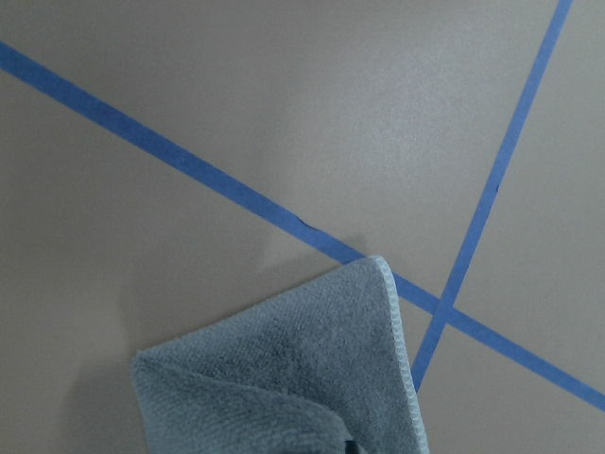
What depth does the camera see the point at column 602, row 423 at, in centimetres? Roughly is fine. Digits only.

29

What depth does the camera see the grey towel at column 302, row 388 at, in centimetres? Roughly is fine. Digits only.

21

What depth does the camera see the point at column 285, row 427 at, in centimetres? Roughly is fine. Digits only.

17

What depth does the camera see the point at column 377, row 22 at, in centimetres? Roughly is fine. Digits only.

24

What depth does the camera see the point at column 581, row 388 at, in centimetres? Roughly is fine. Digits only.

29

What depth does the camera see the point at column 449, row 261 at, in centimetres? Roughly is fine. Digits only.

26

